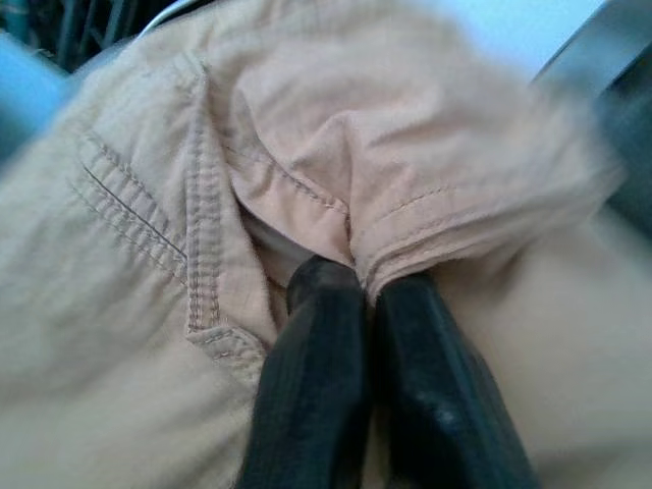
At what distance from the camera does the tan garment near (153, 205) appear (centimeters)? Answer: 10.0 cm.
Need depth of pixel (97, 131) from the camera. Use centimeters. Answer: 11.6 cm.
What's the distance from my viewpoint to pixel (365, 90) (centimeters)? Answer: 9.7 cm.
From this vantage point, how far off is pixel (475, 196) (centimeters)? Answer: 8.2 cm.
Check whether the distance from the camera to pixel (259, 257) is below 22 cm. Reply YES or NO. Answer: YES.
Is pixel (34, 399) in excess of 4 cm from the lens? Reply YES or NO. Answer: YES.
